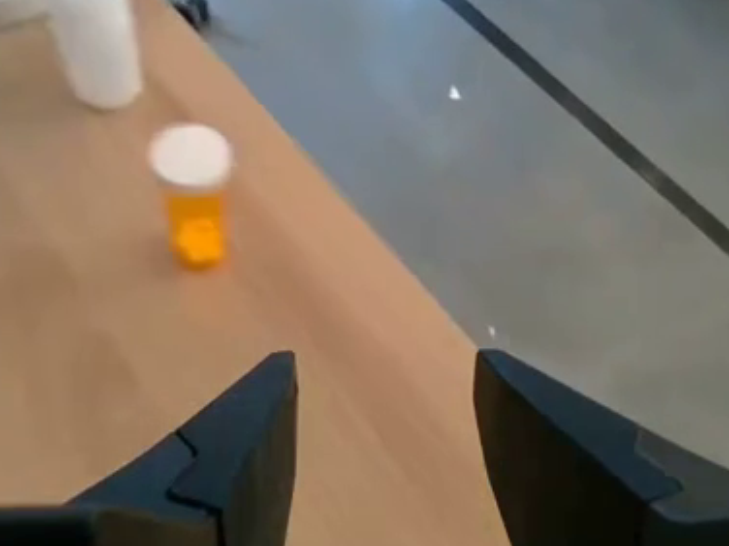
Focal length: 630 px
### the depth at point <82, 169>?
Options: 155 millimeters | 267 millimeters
267 millimeters

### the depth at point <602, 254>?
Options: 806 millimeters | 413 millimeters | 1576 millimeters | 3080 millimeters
1576 millimeters

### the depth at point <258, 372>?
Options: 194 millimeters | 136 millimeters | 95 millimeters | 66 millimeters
95 millimeters

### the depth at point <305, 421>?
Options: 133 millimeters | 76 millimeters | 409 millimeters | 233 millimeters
233 millimeters

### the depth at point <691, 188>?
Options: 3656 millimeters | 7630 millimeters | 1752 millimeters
1752 millimeters

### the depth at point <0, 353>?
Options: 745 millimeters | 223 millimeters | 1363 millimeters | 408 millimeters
223 millimeters

